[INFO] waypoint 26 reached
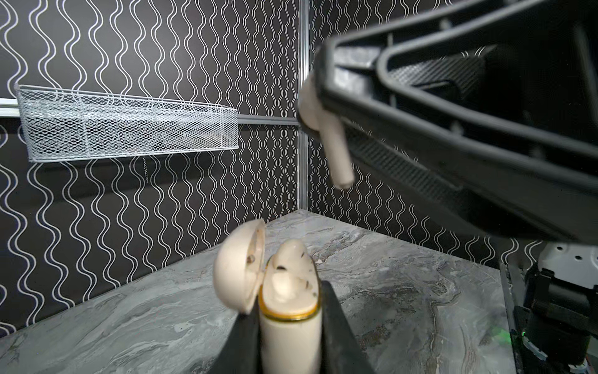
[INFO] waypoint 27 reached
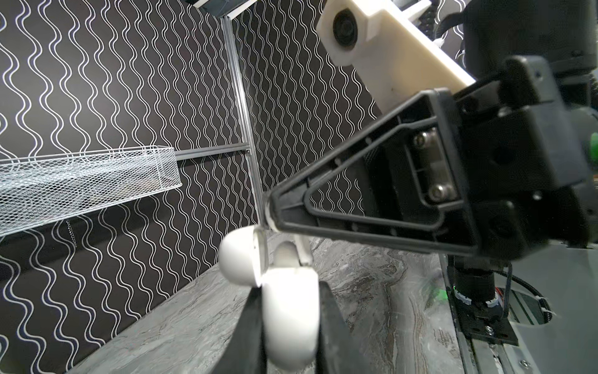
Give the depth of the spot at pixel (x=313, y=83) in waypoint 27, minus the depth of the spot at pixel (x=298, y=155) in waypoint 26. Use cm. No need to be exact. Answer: -22 cm
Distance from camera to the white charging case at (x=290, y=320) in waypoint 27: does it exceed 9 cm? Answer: no
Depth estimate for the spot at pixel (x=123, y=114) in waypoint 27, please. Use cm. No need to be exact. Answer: 61 cm
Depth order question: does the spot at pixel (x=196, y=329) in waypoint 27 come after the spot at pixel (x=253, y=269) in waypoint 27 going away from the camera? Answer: yes
